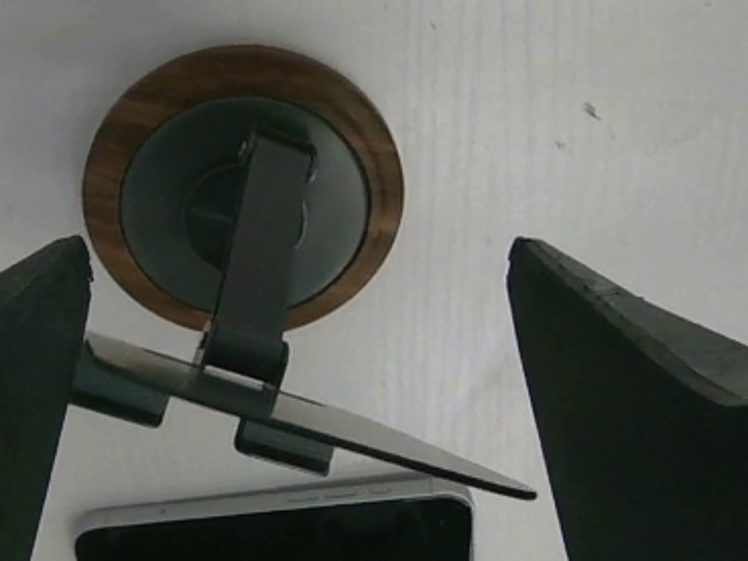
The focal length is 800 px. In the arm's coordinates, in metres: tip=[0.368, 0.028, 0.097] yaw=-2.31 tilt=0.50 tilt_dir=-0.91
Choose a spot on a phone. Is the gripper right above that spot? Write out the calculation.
Phone: at (346, 557)
Where the gripper would land: (278, 121)
Error right in the image ≈ 0.022 m
Error up in the image ≈ -0.177 m
Image right, in the arm's axes = (cos(yaw), sin(yaw)) = (cos(-2.31), sin(-2.31)) = (-0.674, -0.739)
Image up, in the arm's axes = (-sin(yaw), cos(yaw)) = (0.739, -0.674)
Move = error right × image right + error up × image up = 0.022 × (-0.674, -0.739) + (-0.177) × (0.739, -0.674) = (-0.146, 0.103) m
Goal = tip + move = (0.368, 0.028) + (-0.146, 0.103) = (0.222, 0.131) m
Distance to move = √((-0.146)² + 0.103²) = 0.179 m
Lined up (within 0.02 m)? 0.179 ≥ 0.02, so no
